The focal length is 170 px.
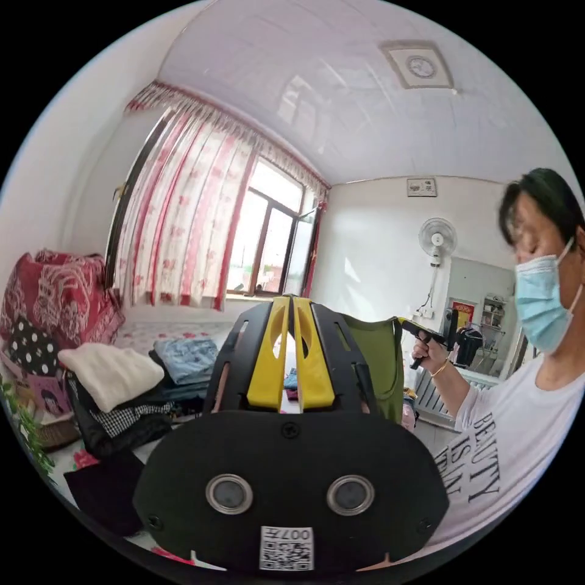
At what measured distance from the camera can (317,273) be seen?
2850mm

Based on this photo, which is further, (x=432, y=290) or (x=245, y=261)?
(x=245, y=261)

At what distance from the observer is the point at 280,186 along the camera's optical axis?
2409mm

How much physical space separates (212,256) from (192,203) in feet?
2.052

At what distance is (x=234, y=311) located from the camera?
6.720 feet

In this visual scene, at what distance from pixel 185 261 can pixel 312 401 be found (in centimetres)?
189.2

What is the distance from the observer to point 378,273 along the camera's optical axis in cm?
221.2

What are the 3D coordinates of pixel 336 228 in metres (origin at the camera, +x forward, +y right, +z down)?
(2.669, 0.701, -1.150)

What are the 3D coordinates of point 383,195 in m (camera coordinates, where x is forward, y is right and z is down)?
(2.157, 1.370, -1.558)

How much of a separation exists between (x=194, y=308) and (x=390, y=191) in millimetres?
3118

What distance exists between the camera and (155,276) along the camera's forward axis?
1.312 meters

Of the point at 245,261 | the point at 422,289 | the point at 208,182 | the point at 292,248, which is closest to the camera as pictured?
the point at 208,182

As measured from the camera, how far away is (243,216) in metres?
2.114

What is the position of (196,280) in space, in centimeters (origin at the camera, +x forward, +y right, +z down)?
(164.3, -103.9, -18.5)

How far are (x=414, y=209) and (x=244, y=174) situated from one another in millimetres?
2322

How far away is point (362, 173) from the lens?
225.0 centimetres

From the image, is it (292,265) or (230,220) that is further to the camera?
(292,265)

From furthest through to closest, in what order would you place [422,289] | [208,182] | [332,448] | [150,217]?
[422,289] → [208,182] → [150,217] → [332,448]

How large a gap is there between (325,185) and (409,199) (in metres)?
1.496

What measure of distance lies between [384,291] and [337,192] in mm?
1928

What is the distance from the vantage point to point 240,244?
2.196m

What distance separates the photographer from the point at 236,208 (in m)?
1.816

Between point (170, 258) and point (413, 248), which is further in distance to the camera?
point (413, 248)
